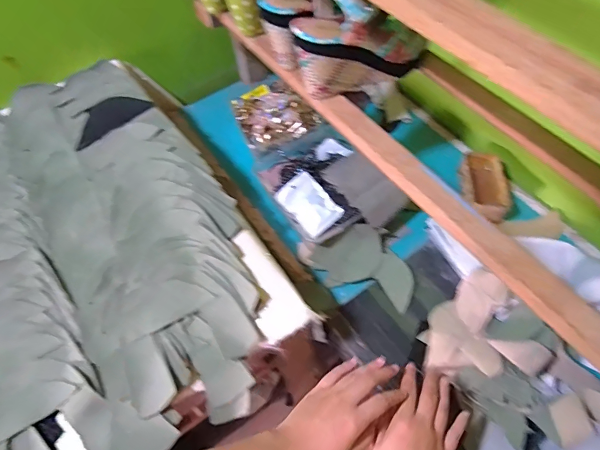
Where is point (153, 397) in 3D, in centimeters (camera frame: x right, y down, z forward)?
(-16.7, 19.7, 46.8)

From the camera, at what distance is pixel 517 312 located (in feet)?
1.888

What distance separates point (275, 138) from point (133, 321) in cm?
41.0

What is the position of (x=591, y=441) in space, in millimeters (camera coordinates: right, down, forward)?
(353, 262, 471)

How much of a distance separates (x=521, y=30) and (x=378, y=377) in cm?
34.4

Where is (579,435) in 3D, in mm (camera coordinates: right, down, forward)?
(338, 255, 471)

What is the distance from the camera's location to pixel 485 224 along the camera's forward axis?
1.343 feet

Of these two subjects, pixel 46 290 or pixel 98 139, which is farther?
pixel 98 139

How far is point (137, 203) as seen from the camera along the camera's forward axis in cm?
59.9

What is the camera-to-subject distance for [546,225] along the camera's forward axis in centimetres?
70.5

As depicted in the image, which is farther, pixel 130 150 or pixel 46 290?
pixel 130 150

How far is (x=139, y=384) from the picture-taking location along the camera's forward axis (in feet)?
1.558

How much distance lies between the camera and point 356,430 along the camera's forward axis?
0.387 metres

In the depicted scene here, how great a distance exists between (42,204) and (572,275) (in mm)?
802

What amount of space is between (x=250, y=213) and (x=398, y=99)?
1.397ft

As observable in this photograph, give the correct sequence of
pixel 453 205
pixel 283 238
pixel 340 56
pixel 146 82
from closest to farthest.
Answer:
pixel 453 205, pixel 340 56, pixel 283 238, pixel 146 82

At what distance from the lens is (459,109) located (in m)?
0.786

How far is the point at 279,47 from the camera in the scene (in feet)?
1.760

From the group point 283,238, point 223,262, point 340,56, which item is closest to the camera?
point 340,56

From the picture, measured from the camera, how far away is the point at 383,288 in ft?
2.109

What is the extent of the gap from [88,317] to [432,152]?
2.173 feet

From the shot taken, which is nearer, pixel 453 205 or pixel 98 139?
pixel 453 205

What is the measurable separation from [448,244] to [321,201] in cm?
22.1
